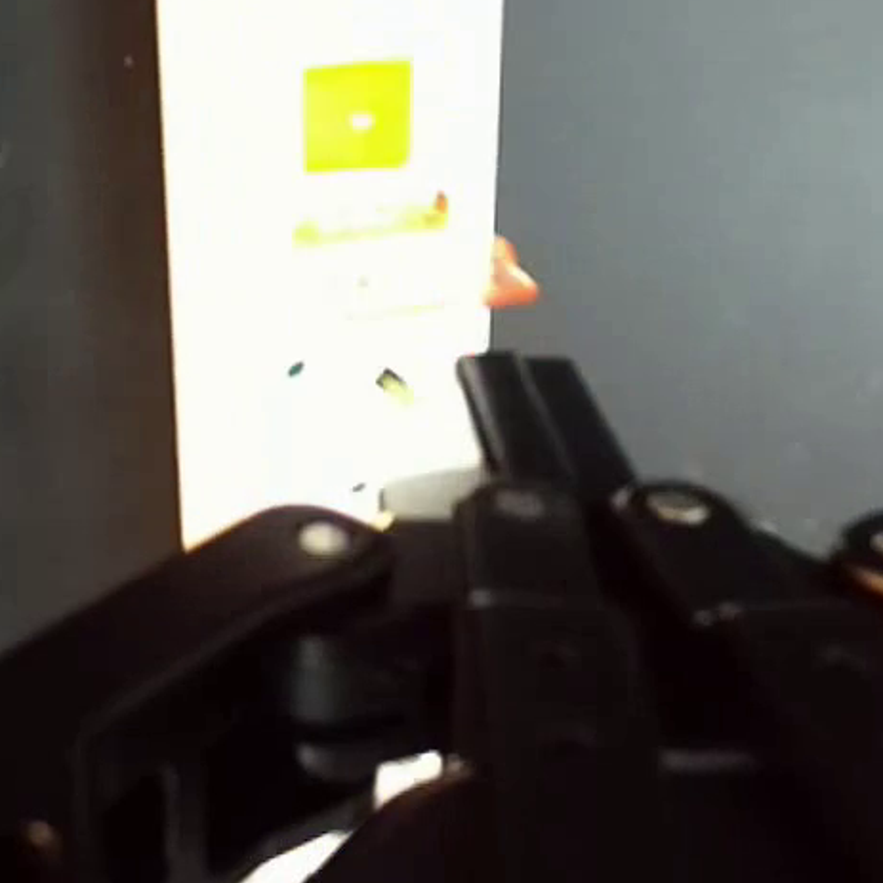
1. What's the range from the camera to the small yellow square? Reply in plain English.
Somewhere near 23.9 cm.
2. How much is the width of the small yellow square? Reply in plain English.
Maybe 1.9 cm.
